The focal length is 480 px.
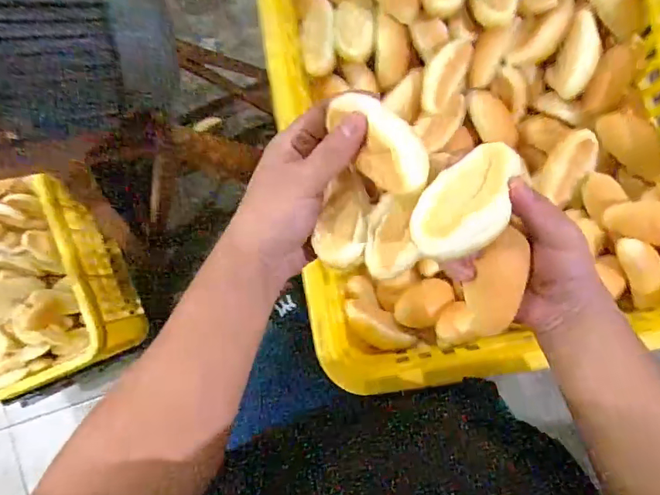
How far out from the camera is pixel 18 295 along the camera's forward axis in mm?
1038

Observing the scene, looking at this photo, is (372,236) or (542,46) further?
(542,46)

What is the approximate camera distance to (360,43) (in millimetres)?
518

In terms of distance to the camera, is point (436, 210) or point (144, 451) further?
point (144, 451)

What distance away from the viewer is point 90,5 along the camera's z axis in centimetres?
77.7

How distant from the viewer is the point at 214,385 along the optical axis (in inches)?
12.68

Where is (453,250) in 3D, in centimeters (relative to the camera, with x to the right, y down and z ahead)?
(6.4, 0.1, 24.8)

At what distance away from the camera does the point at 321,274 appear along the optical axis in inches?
18.22

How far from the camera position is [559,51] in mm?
516

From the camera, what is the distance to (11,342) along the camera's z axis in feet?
3.32

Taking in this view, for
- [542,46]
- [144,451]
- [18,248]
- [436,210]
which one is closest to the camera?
[436,210]

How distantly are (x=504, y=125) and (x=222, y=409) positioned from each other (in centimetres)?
41.4

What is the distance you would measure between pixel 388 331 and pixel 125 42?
684 mm

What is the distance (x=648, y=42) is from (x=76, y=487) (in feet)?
2.06

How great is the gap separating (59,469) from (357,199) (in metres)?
0.23

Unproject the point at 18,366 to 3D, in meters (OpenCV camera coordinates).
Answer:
(-0.633, 0.243, 1.042)

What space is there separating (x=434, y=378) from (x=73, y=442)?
281 millimetres

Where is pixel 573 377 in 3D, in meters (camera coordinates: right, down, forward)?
(0.163, 0.088, 0.313)

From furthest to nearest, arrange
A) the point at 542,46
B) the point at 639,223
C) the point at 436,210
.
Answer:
the point at 542,46 → the point at 639,223 → the point at 436,210

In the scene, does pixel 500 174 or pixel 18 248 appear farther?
pixel 18 248

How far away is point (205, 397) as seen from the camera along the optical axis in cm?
31.8

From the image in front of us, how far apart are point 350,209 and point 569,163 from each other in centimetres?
31.2

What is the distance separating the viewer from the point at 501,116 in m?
0.53
